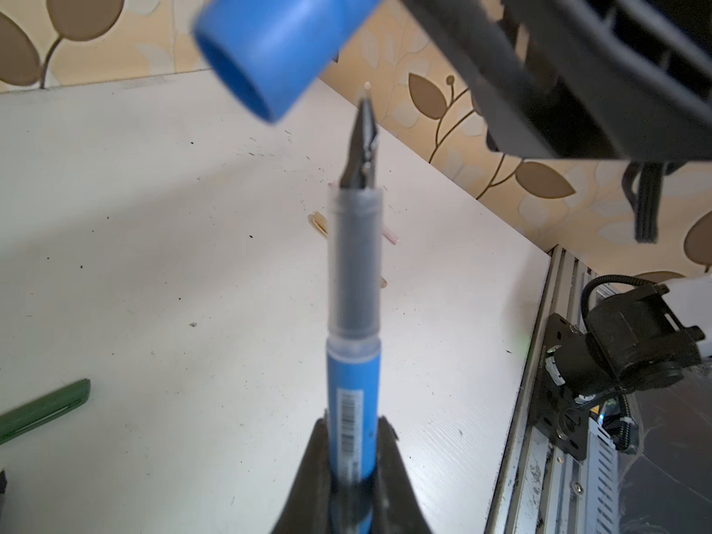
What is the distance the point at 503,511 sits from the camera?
0.937ft

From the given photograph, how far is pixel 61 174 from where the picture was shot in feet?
1.075

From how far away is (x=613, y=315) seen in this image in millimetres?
332

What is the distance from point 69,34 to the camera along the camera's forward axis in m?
0.401

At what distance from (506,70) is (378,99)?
0.718m

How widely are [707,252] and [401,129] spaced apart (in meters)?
0.600

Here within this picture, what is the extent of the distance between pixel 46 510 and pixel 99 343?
4.20 inches

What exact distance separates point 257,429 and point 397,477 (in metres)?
0.225

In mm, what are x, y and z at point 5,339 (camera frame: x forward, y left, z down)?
(231, 275, 53)

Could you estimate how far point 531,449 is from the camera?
333mm

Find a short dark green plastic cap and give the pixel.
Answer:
(32, 413)

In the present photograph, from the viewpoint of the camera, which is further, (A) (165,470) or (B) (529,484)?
(B) (529,484)

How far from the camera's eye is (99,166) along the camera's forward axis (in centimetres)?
35.1

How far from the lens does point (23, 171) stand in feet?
1.031

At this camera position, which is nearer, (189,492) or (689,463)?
(189,492)

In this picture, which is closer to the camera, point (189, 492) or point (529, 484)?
point (189, 492)

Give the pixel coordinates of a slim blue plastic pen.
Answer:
[353,286]

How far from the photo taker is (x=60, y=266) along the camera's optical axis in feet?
0.898

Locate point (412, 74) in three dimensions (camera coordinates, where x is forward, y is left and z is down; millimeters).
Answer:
(642, -121, -389)
